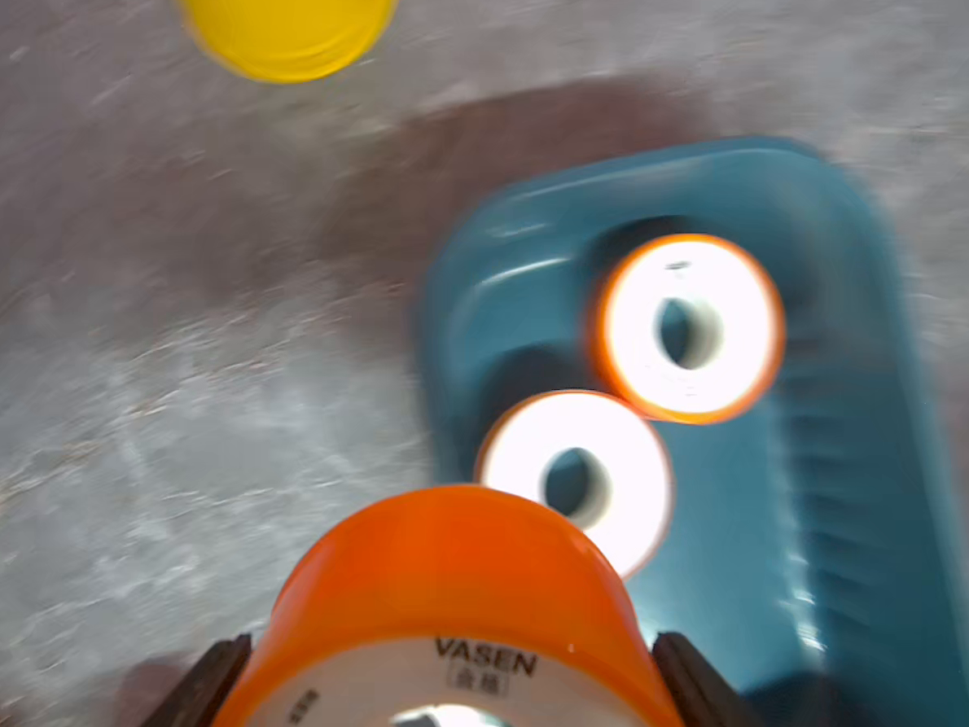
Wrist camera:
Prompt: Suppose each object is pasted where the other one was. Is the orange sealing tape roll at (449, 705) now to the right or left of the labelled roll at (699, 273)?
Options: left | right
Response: right

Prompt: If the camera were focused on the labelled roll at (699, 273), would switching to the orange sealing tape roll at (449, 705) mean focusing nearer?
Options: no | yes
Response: yes

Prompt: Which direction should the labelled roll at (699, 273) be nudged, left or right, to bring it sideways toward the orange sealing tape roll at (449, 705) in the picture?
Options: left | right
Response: left

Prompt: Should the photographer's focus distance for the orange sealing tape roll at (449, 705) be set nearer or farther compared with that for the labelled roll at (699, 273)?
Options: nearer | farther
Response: nearer

